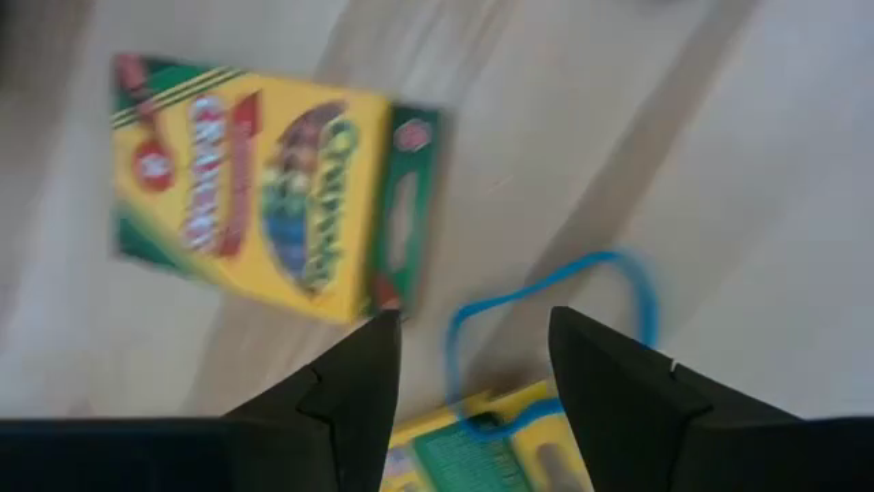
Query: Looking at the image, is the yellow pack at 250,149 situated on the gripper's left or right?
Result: I'd say left.
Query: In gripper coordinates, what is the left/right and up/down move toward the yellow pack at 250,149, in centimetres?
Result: It's 7.0 cm to the left and 3.8 cm up.
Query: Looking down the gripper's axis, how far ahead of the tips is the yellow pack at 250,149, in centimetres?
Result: Roughly 4.4 cm ahead of the tips.
